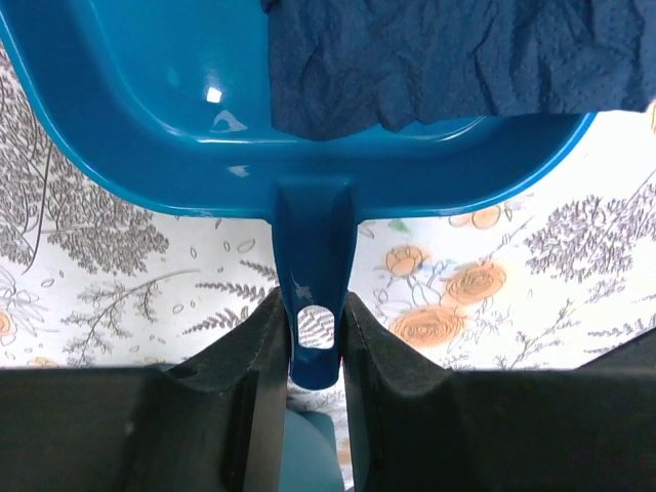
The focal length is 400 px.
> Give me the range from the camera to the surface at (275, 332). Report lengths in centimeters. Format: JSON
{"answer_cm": 9.9}
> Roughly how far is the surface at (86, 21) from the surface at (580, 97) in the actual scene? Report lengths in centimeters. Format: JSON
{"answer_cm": 10.8}
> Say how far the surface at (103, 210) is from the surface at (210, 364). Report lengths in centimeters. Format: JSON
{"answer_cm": 10.6}
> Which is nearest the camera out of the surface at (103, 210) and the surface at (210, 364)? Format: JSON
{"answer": "surface at (210, 364)"}
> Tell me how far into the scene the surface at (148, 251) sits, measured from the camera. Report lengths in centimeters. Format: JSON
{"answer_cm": 17.1}
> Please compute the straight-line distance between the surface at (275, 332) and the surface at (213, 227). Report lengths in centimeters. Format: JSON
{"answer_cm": 7.6}
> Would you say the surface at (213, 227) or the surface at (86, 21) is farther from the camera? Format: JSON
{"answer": "surface at (213, 227)"}
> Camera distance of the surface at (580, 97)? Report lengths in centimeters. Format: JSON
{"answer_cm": 8.1}
